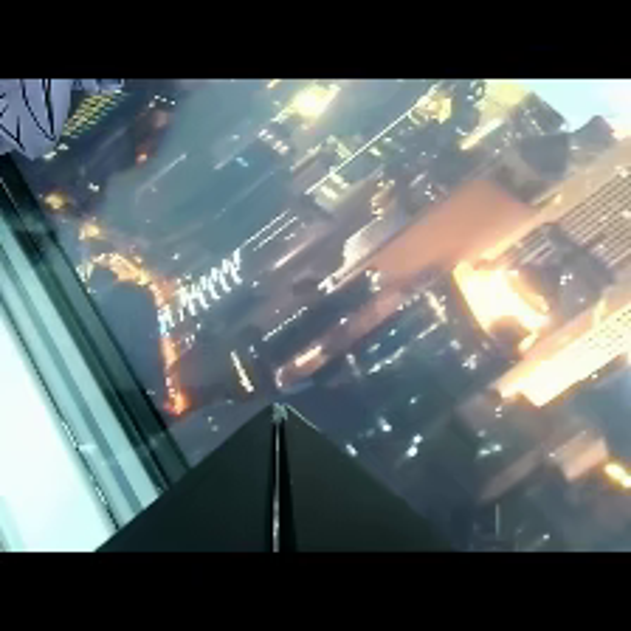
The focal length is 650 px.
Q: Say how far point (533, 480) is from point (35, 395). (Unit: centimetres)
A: 37.2
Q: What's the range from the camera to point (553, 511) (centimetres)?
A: 40.1
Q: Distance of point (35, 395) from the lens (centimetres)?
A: 51.4
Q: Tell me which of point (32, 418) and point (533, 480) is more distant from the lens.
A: point (32, 418)
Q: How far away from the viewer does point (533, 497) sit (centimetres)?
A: 40.7
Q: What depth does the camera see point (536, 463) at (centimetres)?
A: 41.1
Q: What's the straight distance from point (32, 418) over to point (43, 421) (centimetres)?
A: 0.9
